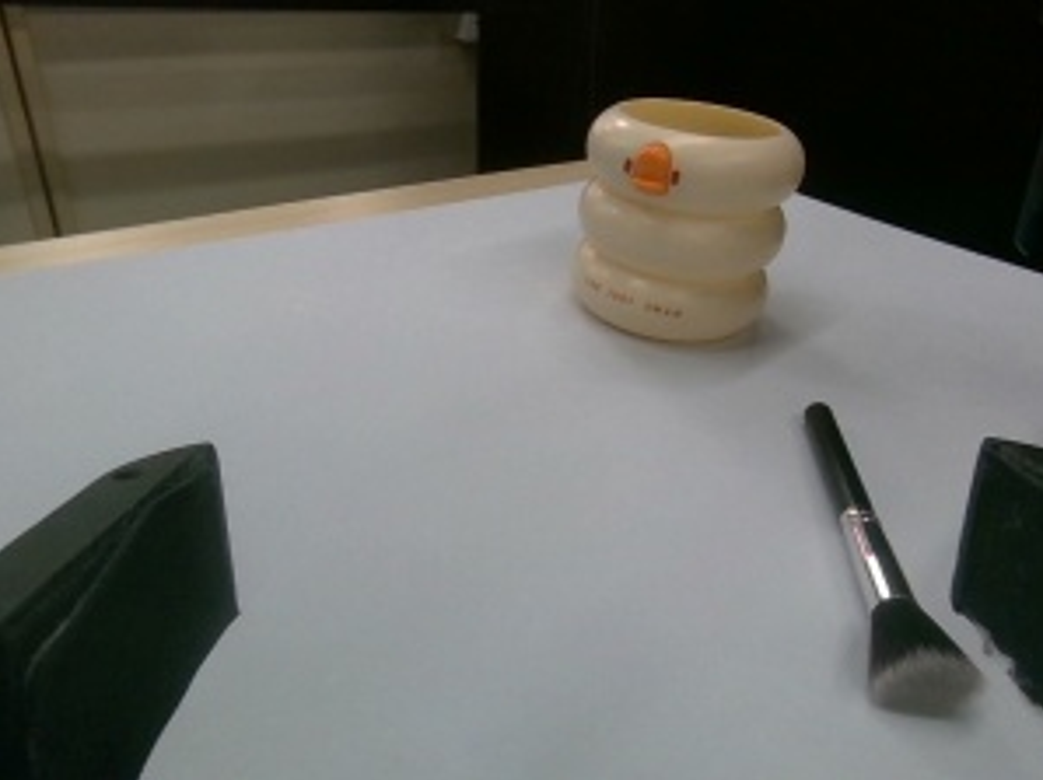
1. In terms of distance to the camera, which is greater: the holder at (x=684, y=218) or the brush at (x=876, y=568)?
holder
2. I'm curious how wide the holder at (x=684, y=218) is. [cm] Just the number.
9.8
